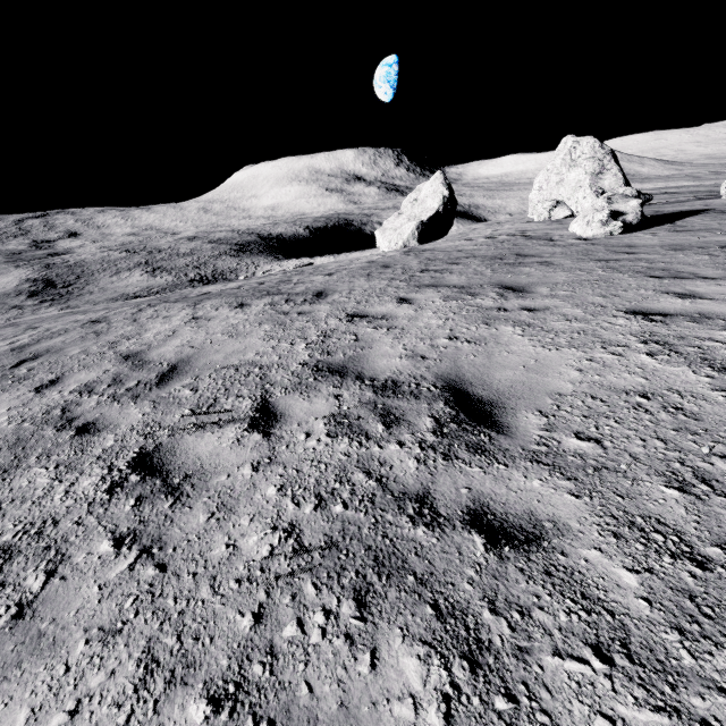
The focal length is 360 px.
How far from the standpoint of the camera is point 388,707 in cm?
138

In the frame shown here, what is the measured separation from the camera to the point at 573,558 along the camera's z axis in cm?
183

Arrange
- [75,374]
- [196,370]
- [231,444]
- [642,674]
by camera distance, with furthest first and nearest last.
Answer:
[75,374], [196,370], [231,444], [642,674]

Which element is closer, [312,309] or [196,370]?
[196,370]

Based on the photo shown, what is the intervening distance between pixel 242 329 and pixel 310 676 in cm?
590

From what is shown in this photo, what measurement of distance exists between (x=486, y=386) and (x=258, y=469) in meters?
2.23

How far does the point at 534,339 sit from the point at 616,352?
84 cm

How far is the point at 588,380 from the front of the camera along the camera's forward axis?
11.0ft

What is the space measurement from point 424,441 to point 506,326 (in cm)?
274

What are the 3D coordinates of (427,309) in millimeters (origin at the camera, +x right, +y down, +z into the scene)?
(1087, -914, 6156)

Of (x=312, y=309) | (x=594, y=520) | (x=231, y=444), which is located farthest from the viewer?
(x=312, y=309)

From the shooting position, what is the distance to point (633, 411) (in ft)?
9.37

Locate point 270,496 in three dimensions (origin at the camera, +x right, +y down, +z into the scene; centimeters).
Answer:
(-65, 93, 253)

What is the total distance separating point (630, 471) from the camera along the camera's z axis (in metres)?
2.30

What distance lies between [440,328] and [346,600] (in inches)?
157

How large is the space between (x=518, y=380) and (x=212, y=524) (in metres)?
2.91

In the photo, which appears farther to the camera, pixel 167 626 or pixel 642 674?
pixel 167 626

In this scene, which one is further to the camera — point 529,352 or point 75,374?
point 75,374

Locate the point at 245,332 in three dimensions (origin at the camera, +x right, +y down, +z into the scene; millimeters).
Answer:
(-2093, -536, 6473)

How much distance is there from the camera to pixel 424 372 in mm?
4012

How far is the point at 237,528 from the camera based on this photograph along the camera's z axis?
7.55 ft

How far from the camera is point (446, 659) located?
1.50m

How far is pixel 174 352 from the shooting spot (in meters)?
6.04
